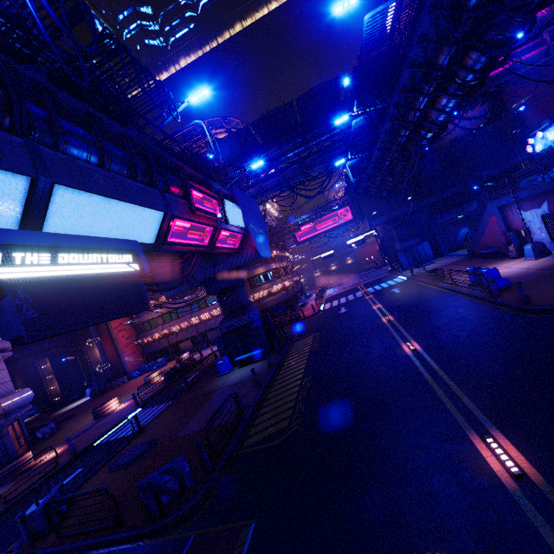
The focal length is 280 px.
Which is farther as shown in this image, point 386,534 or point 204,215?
point 204,215

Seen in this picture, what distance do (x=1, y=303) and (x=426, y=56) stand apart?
1671cm

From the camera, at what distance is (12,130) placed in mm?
6641

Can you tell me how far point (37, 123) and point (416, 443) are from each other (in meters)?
12.9

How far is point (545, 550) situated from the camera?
13.8ft

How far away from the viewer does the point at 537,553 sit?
420 cm

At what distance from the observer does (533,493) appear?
5.02 metres

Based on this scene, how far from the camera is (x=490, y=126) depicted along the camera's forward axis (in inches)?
1351

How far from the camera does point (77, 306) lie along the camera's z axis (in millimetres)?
4512

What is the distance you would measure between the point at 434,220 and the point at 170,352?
4215 cm

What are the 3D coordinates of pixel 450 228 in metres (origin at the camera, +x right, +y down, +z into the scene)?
(22.75, -6.41, 36.31)

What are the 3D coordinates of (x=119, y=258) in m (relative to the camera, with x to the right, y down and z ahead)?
(-3.34, -0.40, 5.89)

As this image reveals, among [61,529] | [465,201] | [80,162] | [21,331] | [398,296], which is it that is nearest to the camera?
[21,331]

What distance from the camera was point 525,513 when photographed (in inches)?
187

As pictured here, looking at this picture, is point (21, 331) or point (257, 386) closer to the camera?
point (21, 331)

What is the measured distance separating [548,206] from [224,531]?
77.4ft

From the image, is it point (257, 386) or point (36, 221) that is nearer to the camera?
point (36, 221)

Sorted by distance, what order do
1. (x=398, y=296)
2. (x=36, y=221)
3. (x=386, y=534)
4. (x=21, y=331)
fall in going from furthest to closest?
(x=398, y=296)
(x=36, y=221)
(x=386, y=534)
(x=21, y=331)

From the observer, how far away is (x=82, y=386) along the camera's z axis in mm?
40094

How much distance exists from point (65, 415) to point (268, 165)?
35.6 metres

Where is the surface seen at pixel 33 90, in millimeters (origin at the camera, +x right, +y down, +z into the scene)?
(-6491, -4969, 7379)

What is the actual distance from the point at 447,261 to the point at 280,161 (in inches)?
861

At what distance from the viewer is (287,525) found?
20.9ft
